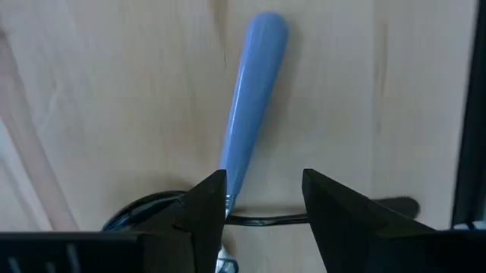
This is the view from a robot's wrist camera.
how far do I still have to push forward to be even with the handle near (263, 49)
approximately 0.015 metres
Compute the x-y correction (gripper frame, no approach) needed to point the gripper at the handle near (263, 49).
left: 0.002 metres / up: 0.055 metres
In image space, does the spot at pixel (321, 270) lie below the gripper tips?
yes
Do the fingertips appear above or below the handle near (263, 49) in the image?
below
